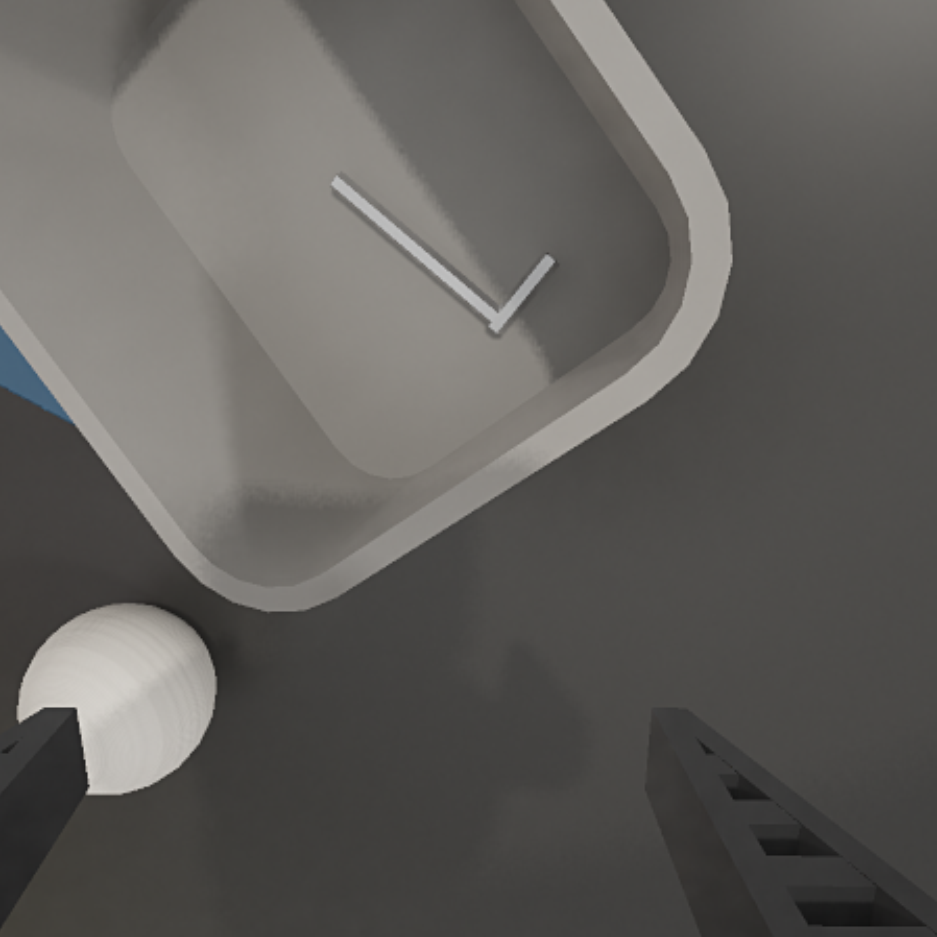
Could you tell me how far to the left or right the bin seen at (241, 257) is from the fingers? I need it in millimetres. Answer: left by 41 millimetres
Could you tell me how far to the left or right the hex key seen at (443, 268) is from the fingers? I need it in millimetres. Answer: right by 11 millimetres
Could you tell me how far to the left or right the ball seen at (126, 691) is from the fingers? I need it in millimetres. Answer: left by 70 millimetres
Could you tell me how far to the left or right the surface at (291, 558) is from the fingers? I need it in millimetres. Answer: left by 18 millimetres
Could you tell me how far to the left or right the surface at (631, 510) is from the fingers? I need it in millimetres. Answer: right by 58 millimetres
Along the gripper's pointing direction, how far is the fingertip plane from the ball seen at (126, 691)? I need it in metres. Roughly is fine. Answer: approximately 0.08 metres
